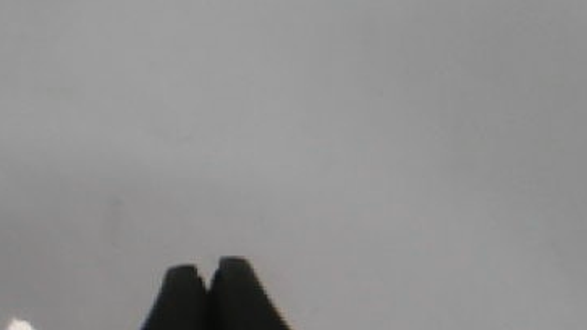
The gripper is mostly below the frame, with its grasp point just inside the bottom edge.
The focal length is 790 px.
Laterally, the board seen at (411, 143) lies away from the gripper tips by 5 cm right.
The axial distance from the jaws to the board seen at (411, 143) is 9 cm.
